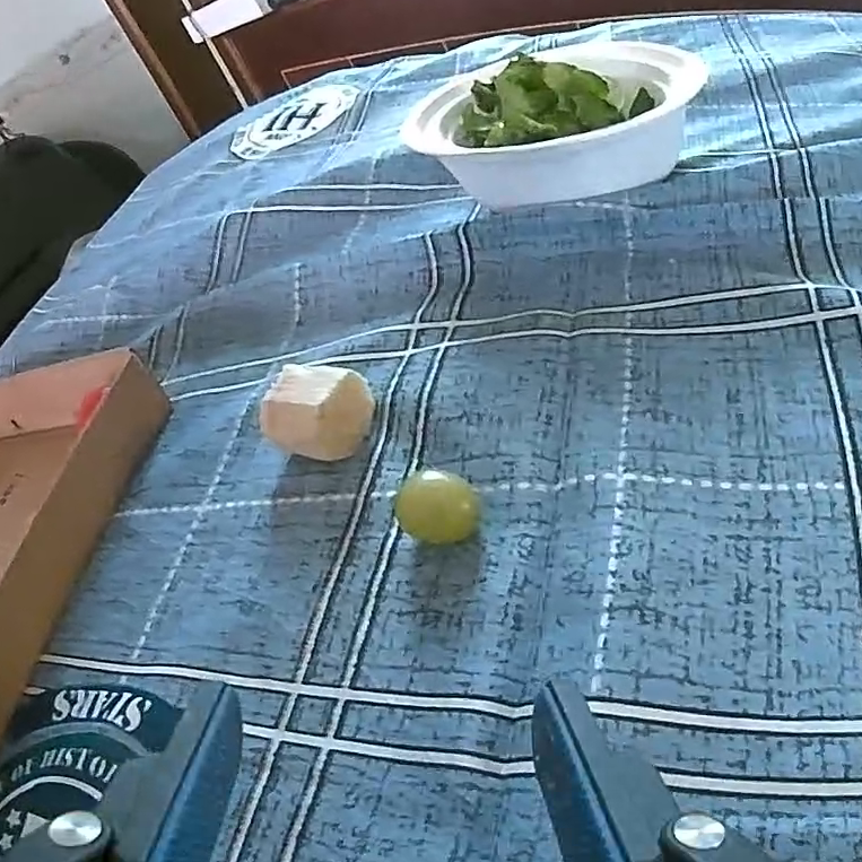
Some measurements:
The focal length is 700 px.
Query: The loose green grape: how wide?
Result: About 2.5 centimetres
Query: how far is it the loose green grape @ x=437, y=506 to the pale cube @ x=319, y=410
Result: About 5.7 centimetres
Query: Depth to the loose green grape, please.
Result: About 19.3 centimetres
